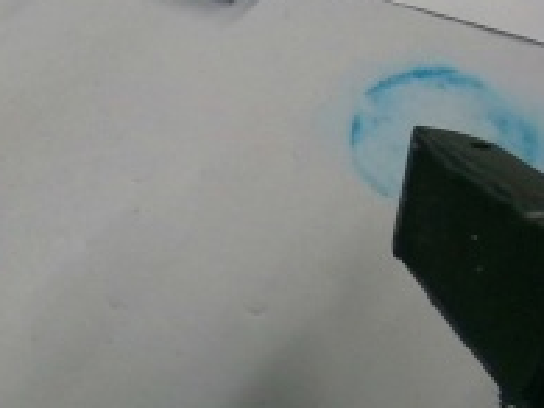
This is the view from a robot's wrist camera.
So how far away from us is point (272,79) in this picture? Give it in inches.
It's 7.5 in away.
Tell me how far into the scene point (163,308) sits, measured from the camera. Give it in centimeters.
It's 15.0 cm away.
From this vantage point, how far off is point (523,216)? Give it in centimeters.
Close to 8.6 cm.
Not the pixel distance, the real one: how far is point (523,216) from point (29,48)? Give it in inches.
Roughly 7.4 in.
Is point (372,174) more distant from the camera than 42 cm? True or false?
false
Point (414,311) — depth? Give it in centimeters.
Somewhere near 14.4 cm.
